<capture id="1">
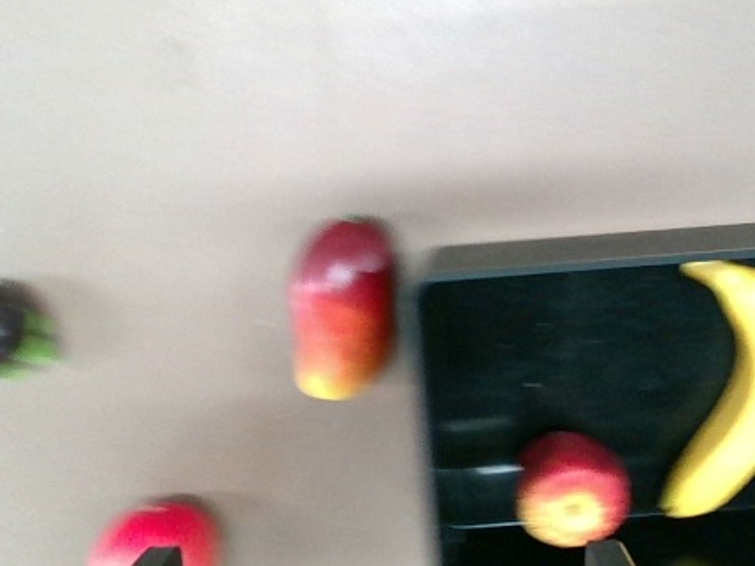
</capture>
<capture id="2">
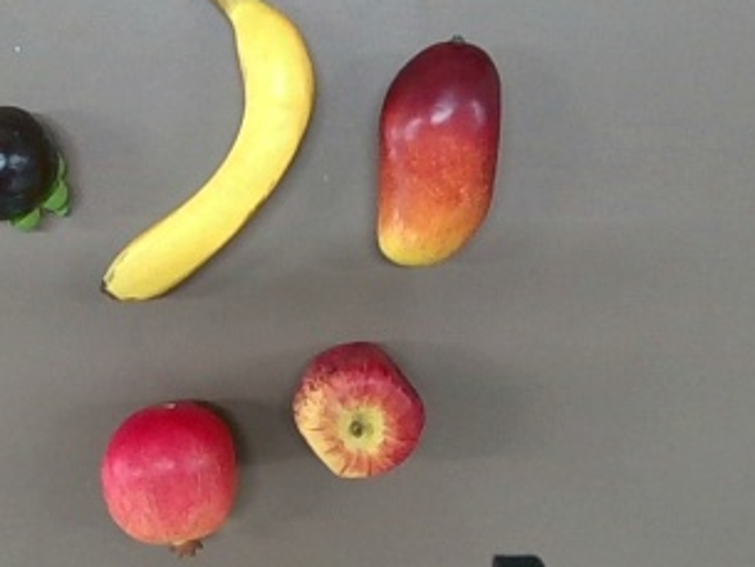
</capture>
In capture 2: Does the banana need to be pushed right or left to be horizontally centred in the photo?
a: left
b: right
b: right
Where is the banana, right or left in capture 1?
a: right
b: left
a: right
